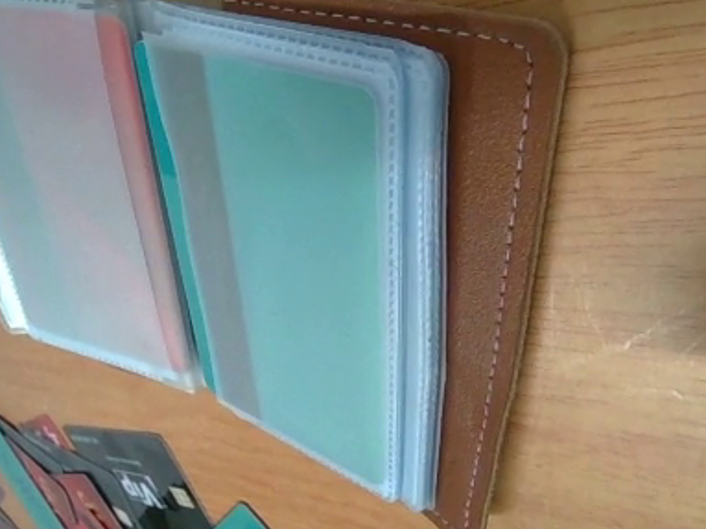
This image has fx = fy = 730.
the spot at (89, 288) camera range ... 17.5 centimetres.
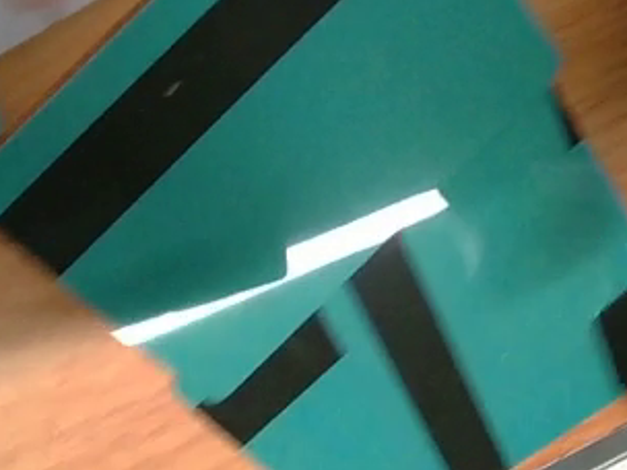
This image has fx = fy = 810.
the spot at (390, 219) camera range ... 14.0 centimetres.
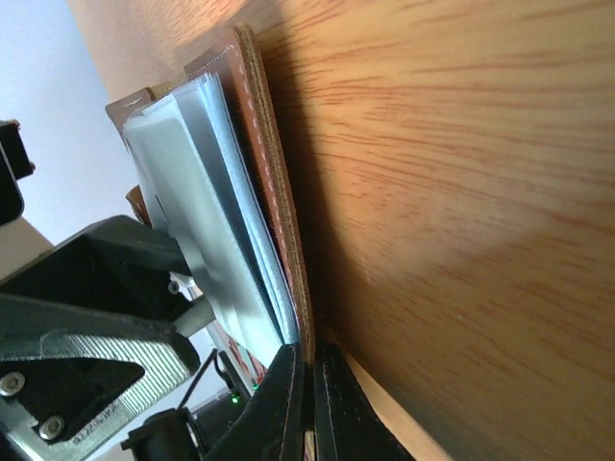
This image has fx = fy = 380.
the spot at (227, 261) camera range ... 10.5 centimetres.
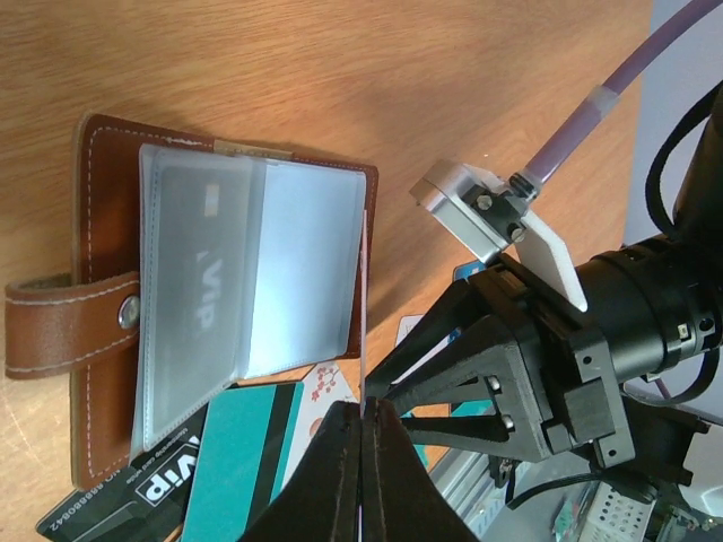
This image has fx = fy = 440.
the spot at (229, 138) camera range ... 17.4 centimetres.
